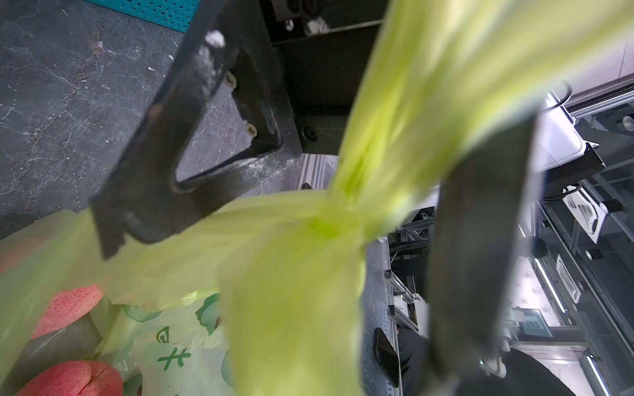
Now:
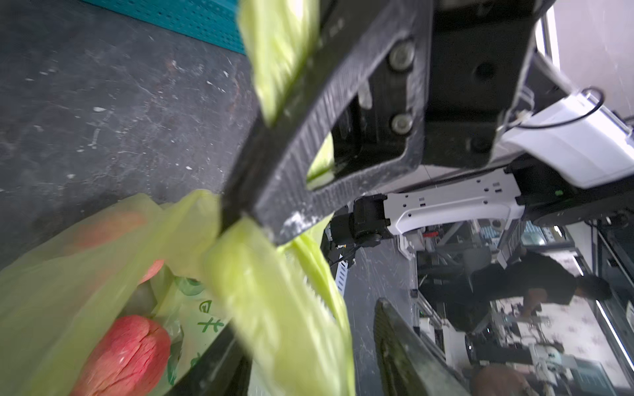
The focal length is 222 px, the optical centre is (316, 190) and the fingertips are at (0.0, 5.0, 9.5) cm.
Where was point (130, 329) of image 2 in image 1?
[63, 382]
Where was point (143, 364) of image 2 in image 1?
out of view
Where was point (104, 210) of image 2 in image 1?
[13, 235]
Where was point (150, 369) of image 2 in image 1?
out of view
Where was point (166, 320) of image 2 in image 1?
[116, 356]
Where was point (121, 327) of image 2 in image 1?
[49, 382]
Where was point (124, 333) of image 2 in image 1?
[54, 389]
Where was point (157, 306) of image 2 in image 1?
[102, 342]
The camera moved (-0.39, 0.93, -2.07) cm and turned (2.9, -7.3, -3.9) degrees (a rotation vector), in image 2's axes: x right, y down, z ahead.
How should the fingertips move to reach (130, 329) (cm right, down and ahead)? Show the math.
Match in image 1: (63, 382)
Lens distortion: small
Corrected for the turn = (63, 382) rotated by (-2.9, 7.3, 3.9) degrees = (101, 361)
Parallax in y = 361 - 329 = 32 px
Pixels from centre = 361 - 190 = 171 px
Depth = (focal length * move down - pixels from centre * move ahead) / parallax = (222 * 0.93 - 171 * (-2.07)) / 32 = (206.46 - (-353.97)) / 32 = 560.43 / 32 = 17.5 cm
Right of the camera ~ -14.7 cm
Down from the camera ~ 10.3 cm
From the fingertips = (right, down, depth) - fingertips = (-14.7, 10.3, 17.5) - (0.0, 5.0, 9.5) = (-14.7, 5.3, 8.0) cm
If I closed now, would that point be between the fingertips? no
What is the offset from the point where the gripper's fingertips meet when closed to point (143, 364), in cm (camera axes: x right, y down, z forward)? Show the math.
Match in image 1: out of view, so can't triangulate
Estimated depth ~ 18.2 cm
Right of the camera ~ -14.2 cm
Down from the camera ~ 13.4 cm
From the fingertips = (right, down, depth) - fingertips = (-14.2, 13.4, 18.2) - (0.0, 5.0, 9.5) = (-14.2, 8.4, 8.7) cm
If I closed now, would that point be between the fingertips? no
